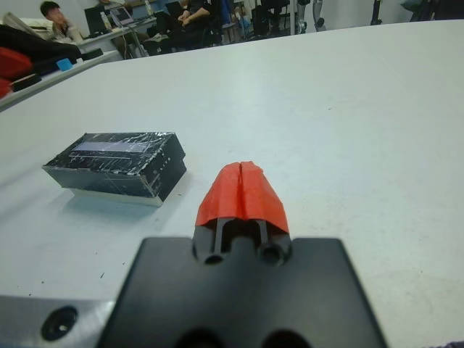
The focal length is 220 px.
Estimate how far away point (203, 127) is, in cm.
25.6
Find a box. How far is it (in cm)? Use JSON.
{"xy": [126, 167], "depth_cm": 16.0}
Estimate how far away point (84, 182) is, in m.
0.18
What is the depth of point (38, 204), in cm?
21.2
